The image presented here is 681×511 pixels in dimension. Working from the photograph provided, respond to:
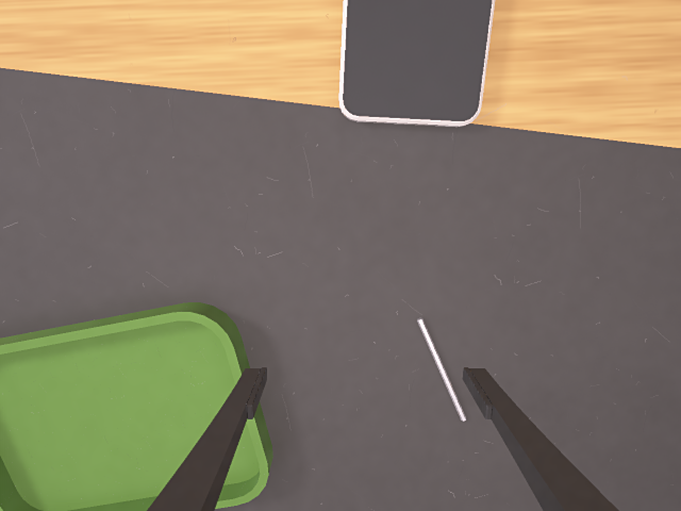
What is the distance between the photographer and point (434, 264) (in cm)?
22.1

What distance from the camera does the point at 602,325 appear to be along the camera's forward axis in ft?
0.750

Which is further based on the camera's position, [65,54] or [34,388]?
[34,388]

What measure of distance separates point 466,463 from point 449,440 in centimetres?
2.3

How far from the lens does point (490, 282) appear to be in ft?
0.732

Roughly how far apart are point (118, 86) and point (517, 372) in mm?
290

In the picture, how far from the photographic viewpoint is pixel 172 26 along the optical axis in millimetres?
194

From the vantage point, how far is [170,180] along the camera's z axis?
21.1cm

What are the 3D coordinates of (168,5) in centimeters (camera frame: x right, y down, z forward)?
(-9.0, -13.0, 19.2)

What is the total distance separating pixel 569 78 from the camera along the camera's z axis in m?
0.198

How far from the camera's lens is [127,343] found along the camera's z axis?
23.1 centimetres

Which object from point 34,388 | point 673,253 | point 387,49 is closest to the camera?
point 387,49

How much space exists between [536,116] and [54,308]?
0.308 metres

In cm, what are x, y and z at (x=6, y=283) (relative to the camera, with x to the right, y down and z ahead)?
(-20.5, 1.7, 22.6)

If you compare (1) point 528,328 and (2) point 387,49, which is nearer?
(2) point 387,49

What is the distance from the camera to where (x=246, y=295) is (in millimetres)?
227

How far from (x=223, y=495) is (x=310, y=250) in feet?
0.577
